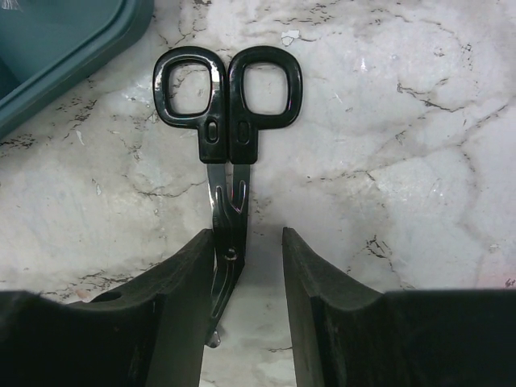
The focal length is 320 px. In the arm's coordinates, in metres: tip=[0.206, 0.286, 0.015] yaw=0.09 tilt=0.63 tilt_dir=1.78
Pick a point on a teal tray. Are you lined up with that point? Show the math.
Teal tray: at (56, 42)
Spot straight below the gripper: (247, 236)
Error right in the picture ≈ -0.078 m
Error up in the picture ≈ 0.086 m
Picture right, in the arm's axes = (cos(yaw), sin(yaw)) = (cos(0.09), sin(0.09)) = (0.996, 0.090)
Picture up, in the arm's axes = (-sin(yaw), cos(yaw)) = (-0.090, 0.996)
Move = error right * picture right + error up * picture up = -0.078 * (0.996, 0.090) + 0.086 * (-0.090, 0.996) = (-0.085, 0.079) m
Goal = tip + move = (0.206, 0.286) + (-0.085, 0.079) = (0.121, 0.365) m
Length of the move = sqrt((-0.085)^2 + 0.079^2) = 0.116 m
Lined up (within 0.02 m)? 0.116 >= 0.02, so no
